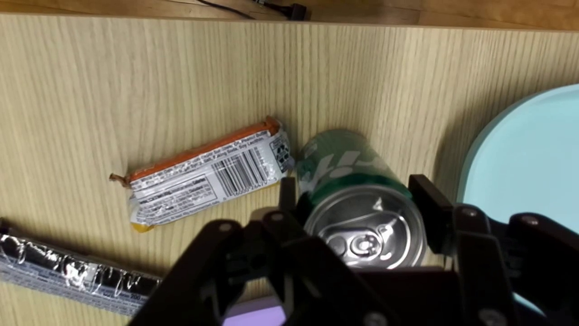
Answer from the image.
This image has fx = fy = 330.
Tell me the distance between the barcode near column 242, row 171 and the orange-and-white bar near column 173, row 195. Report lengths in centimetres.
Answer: 4.8 centimeters
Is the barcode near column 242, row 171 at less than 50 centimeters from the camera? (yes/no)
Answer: yes
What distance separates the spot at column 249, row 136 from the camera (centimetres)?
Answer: 20.6 centimeters
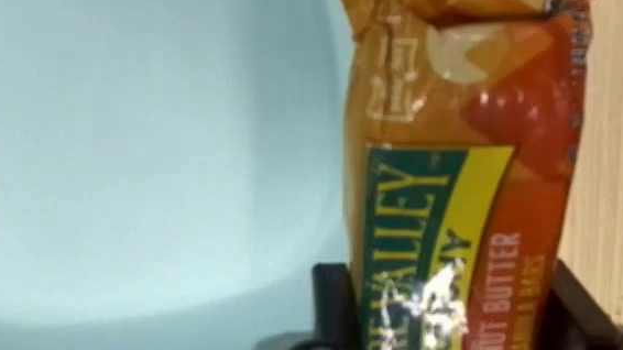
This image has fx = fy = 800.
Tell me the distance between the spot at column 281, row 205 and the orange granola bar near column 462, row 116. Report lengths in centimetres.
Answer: 13.2 centimeters
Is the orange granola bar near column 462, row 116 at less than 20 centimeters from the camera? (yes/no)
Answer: yes
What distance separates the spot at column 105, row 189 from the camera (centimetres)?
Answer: 25.2 centimeters
